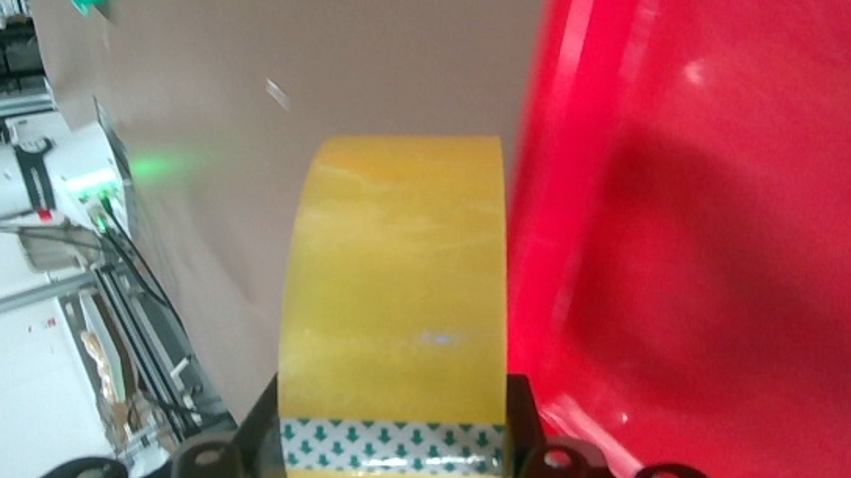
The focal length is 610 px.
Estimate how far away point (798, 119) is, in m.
0.188
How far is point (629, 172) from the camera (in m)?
0.243
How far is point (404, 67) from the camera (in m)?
0.346
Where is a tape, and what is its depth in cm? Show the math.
Location: (394, 316)
Edge pixels: (282, 331), (504, 331)
Span in the image = 504 - 282 = 222 px
Real span ~ 4.9 cm
Depth = focal length * real span / span in the image = 610 * 4.9 / 222 = 13.5 cm
